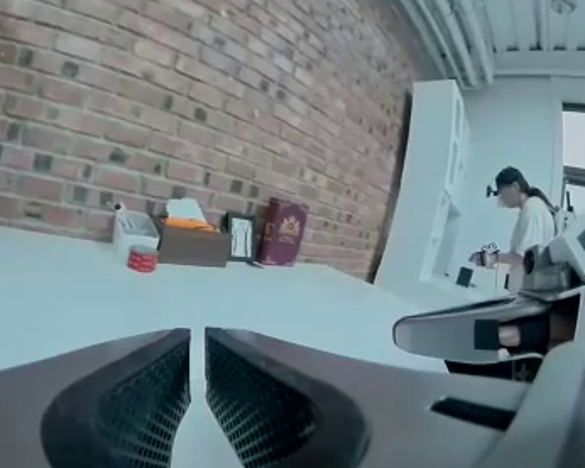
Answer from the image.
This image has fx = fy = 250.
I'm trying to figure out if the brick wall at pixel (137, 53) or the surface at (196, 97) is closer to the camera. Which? the brick wall at pixel (137, 53)
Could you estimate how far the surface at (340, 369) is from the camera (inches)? roughly 3.2 inches
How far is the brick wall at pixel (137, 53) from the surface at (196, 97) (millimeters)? roughly 203 millimeters
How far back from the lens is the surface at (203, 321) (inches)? roughly 15.1 inches
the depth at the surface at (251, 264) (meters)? roughly 0.818 meters
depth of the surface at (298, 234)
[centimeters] roughly 93.5 centimeters
